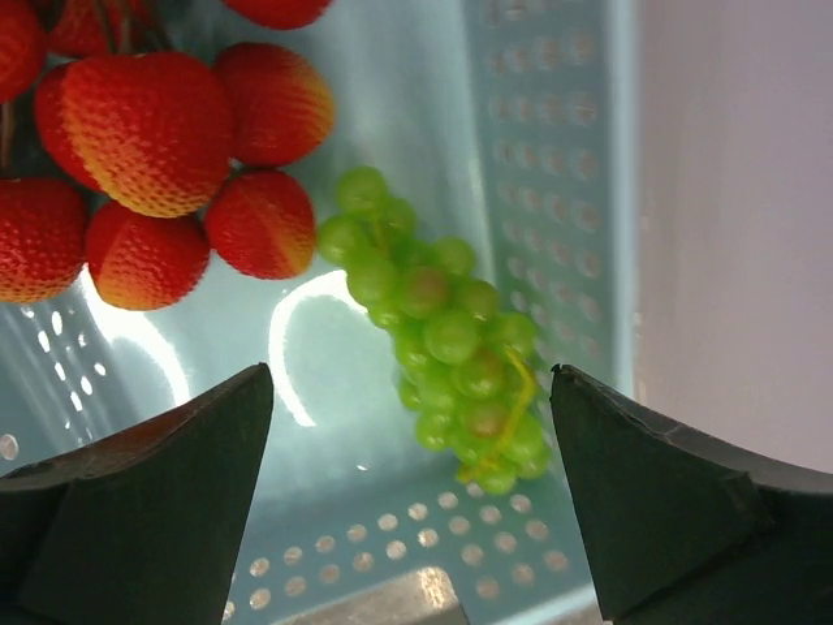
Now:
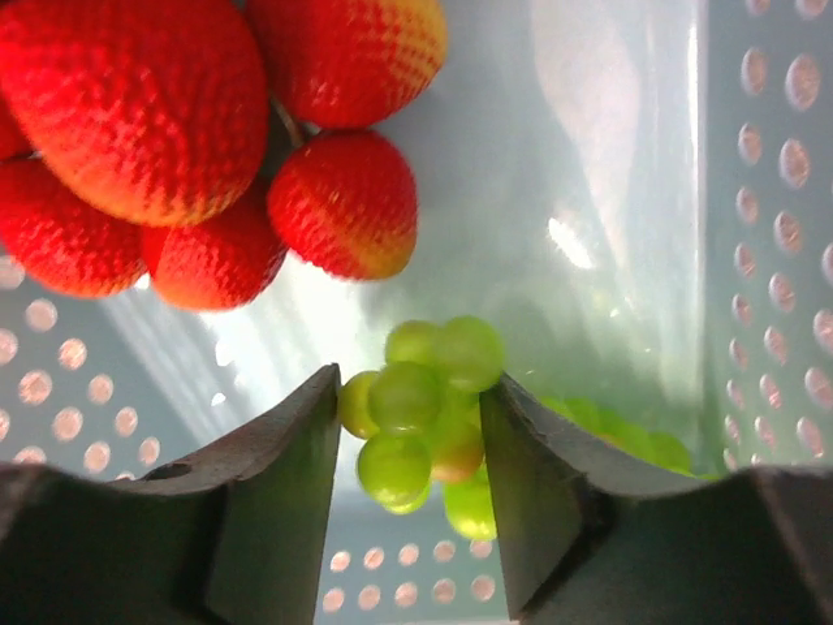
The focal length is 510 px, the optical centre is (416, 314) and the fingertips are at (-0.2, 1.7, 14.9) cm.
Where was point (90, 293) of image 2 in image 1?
[30, 293]
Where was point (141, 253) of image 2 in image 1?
[84, 256]
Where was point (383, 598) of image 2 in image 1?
[274, 596]
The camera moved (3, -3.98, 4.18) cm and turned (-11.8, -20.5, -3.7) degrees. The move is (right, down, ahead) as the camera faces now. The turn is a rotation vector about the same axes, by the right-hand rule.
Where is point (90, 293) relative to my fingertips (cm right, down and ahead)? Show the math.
In image 1: (30, 293)
Lens distortion: small
With the camera's turn undone = (30, 293) rotated by (11.8, 20.5, 3.7) degrees = (262, 181)
Parallax in x = 262 - 90 = 172 px
Pixels from centre = 262 - 416 = -154 px
Depth = (focal length × move right - pixels from centre × move ahead) / parallax = (510 × 3 - (-154) × 4.18) / 172 = (1530 - (-643.72)) / 172 = 2173.72 / 172 = 12.6 cm
Right of the camera = (x - centre x) × depth / focal length = (90 - 416) × 12.6 / 510 = -8.1 cm
Down from the camera = (y - centre y) × depth / focal length = (293 - 314) × 12.6 / 510 = -0.5 cm
From the fingertips = (right, down, depth) - fingertips = (-8.1, -0.5, 12.6) - (-0.2, 1.7, 14.9) = (-7.9, -2.2, -2.3) cm
If I closed now, would that point be between the fingertips? no
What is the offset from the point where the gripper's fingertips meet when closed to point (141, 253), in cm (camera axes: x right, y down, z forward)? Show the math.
In image 1: (84, 256)
Lens distortion: small
With the camera's turn undone = (84, 256) rotated by (11.8, 20.5, 3.7) degrees = (301, 147)
Parallax in x = 301 - 141 = 160 px
Pixels from centre = 301 - 416 = -115 px
Depth = (focal length × move right - pixels from centre × move ahead) / parallax = (510 × 3 - (-115) × 4.18) / 160 = (1530 - (-480.7)) / 160 = 2010.7 / 160 = 12.6 cm
Right of the camera = (x - centre x) × depth / focal length = (141 - 416) × 12.6 / 510 = -6.8 cm
Down from the camera = (y - centre y) × depth / focal length = (253 - 314) × 12.6 / 510 = -1.5 cm
From the fingertips = (right, down, depth) - fingertips = (-6.8, -1.5, 12.6) - (-0.2, 1.7, 14.9) = (-6.6, -3.2, -2.3) cm
If I closed now, would that point be between the fingertips? no
